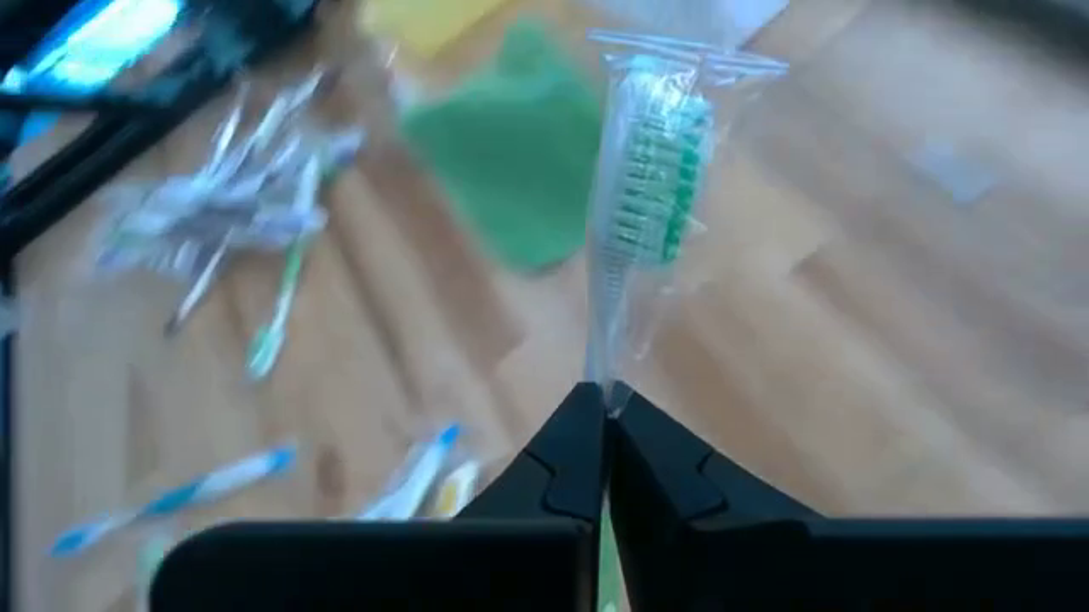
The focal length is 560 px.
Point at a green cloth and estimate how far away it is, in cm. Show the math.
Location: (504, 138)
Edge pixels: (457, 209), (595, 96)
Size in pixels = sqrt((595 - 457)^2 + (209 - 96)^2) = 178 px
Actual size: about 11.9 cm
Distance from the camera = focal length * actual size / size in pixels = 560 * 11.9 / 178 = 37.4 cm
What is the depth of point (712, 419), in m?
0.276
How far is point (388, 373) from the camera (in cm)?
35.1
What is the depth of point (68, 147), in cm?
57.2
